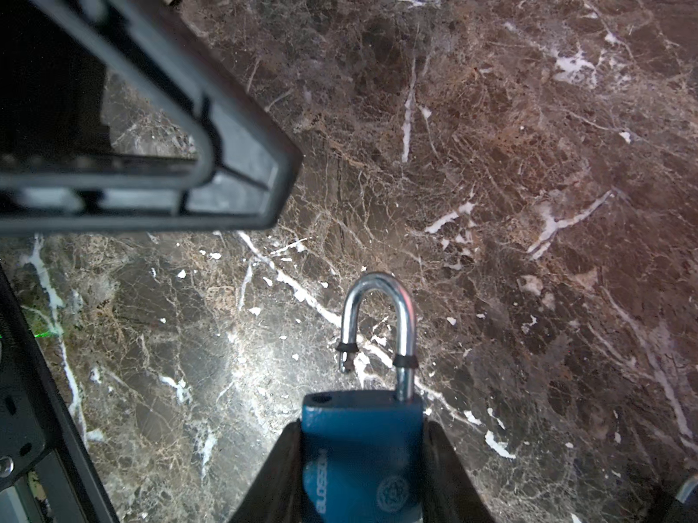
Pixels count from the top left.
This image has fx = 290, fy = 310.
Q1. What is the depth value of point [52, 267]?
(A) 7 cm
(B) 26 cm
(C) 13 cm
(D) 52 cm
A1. (B)

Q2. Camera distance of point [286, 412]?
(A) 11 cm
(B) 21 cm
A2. (B)

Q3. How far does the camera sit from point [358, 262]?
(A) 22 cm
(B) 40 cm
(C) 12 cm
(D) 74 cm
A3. (A)

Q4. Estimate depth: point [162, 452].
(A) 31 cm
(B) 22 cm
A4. (B)

